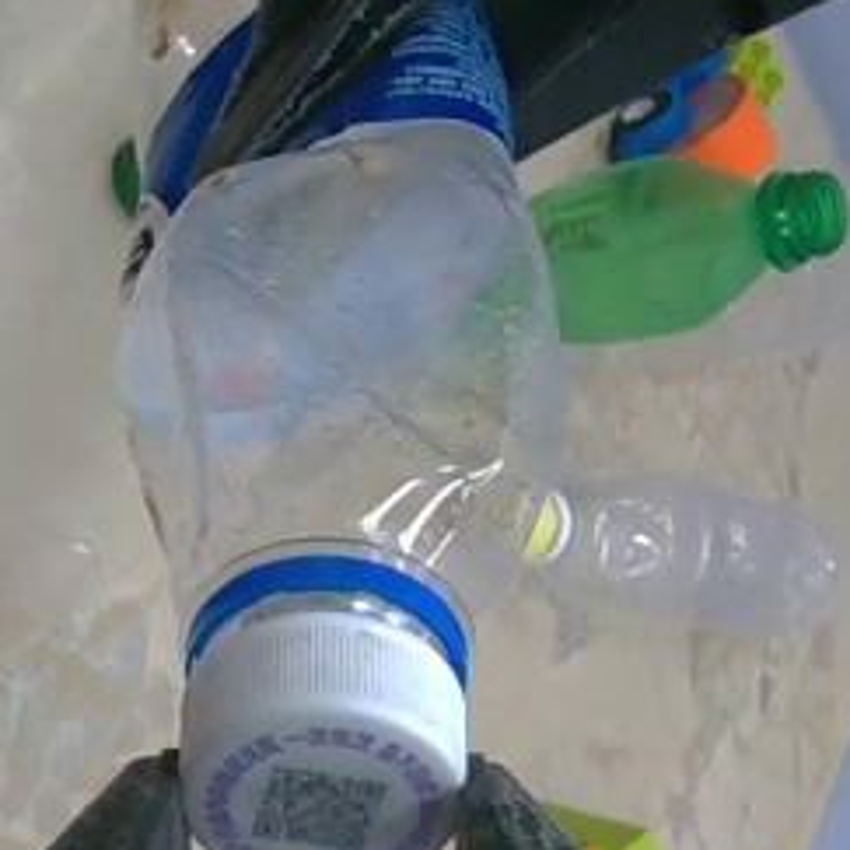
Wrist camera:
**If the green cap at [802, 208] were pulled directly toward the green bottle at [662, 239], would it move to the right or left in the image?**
left

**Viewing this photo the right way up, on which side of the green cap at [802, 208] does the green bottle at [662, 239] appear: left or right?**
left

